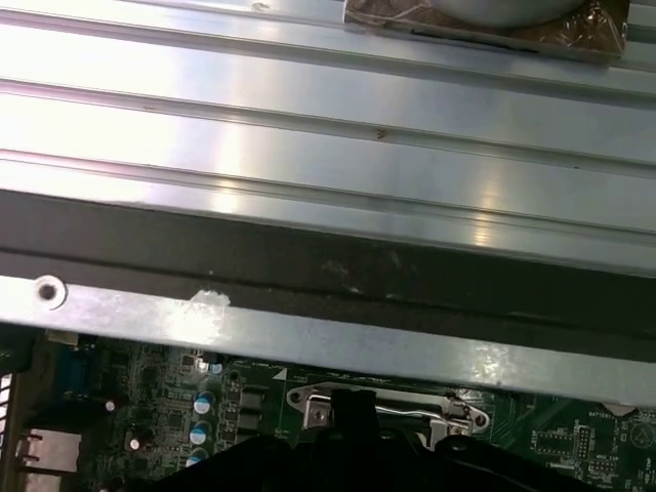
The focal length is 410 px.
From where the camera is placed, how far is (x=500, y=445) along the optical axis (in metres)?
0.204

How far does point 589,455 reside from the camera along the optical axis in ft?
0.673

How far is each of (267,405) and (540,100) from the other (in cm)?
22.8

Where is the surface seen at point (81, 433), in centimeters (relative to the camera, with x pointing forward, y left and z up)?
(17.6, 10.7, -8.0)

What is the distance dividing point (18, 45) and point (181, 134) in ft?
0.339

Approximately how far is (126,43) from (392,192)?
174 mm

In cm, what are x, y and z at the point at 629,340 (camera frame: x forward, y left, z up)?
(5.7, -4.3, -1.3)

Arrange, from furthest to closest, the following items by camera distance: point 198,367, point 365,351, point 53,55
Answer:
point 53,55 → point 198,367 → point 365,351

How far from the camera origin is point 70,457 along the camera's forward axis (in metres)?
0.174

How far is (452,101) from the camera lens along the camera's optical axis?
0.235m

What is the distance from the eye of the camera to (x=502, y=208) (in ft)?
0.770

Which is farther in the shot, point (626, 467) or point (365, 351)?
point (626, 467)

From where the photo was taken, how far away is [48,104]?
22.8 cm

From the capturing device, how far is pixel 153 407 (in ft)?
0.666

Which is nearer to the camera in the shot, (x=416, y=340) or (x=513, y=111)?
(x=416, y=340)

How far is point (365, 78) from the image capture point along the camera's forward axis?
0.768 ft

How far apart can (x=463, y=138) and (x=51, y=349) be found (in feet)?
0.783

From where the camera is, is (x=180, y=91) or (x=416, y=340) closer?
(x=416, y=340)

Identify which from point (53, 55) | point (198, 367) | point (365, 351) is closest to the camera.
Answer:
point (365, 351)

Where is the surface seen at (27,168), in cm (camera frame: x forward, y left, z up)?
(22.6, 16.8, 4.6)

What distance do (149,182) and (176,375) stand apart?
108 millimetres

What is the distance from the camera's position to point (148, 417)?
20.3 cm

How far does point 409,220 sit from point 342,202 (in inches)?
1.57
